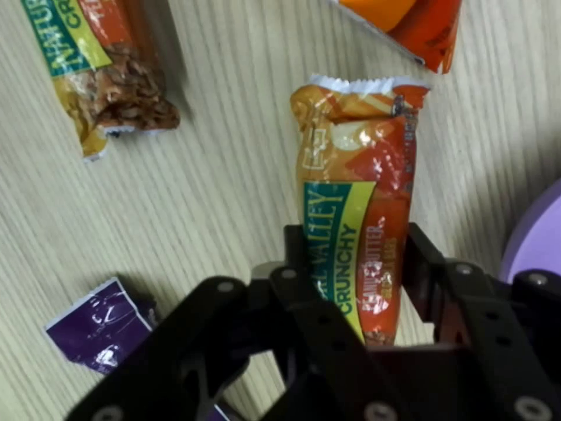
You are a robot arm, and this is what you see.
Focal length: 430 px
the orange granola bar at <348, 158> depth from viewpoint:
15 centimeters
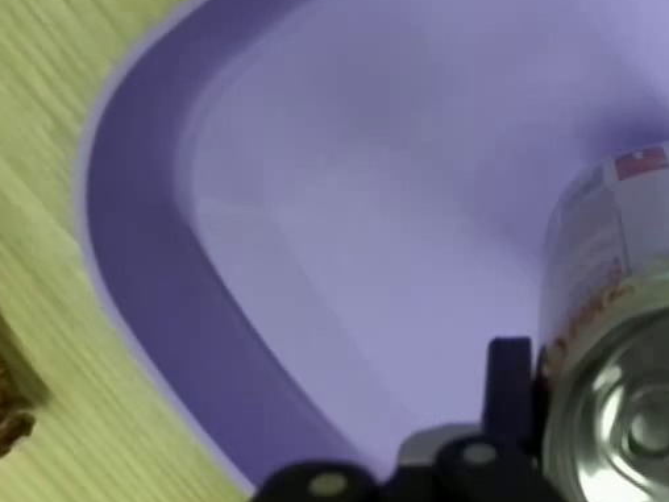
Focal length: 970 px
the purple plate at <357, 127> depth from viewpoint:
26 centimeters
